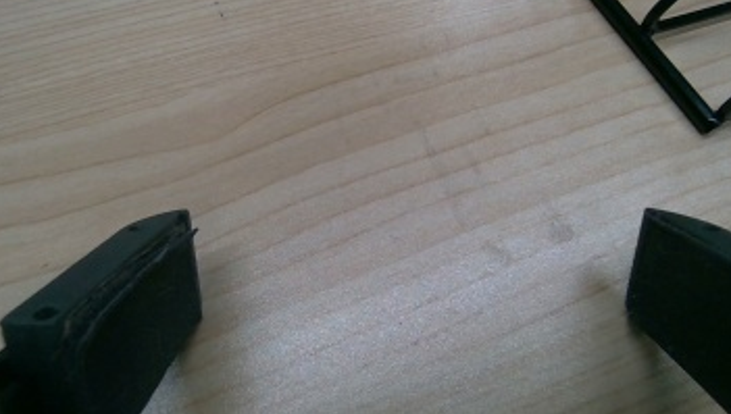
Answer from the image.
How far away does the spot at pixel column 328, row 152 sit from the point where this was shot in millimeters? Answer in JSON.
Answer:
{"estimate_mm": 116}
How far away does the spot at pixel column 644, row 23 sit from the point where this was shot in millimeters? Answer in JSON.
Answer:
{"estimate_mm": 129}
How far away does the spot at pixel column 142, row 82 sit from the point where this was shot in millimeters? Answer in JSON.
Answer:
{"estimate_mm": 126}
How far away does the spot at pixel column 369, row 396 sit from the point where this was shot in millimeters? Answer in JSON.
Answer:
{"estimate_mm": 92}
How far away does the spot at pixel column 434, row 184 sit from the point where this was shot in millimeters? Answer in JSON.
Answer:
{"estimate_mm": 111}
